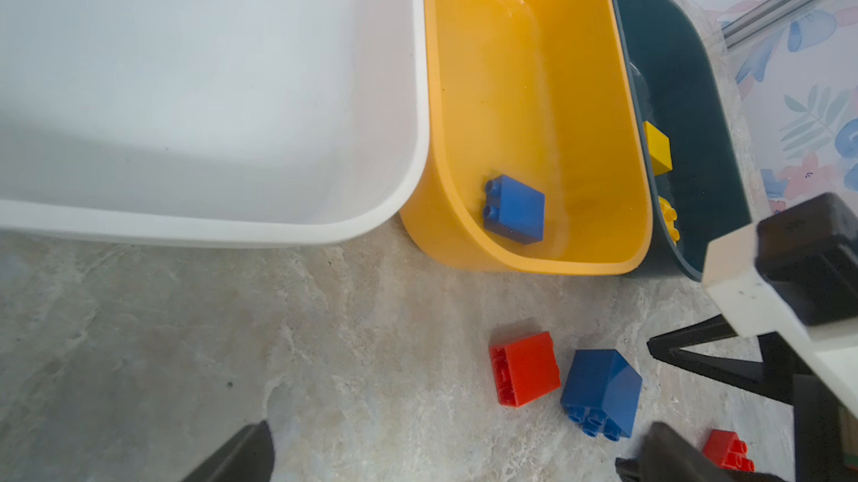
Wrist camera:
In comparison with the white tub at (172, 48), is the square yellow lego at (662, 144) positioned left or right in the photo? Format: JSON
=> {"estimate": "right"}
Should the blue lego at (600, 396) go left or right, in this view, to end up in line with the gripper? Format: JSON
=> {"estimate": "left"}
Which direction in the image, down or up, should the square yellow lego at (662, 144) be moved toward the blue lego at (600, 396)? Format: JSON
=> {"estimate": "down"}
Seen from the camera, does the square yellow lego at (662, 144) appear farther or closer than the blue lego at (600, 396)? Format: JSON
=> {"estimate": "farther"}
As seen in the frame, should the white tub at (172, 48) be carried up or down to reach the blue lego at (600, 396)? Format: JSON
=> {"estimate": "down"}
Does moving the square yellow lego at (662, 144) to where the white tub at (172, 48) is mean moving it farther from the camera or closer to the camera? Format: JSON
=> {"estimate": "closer"}
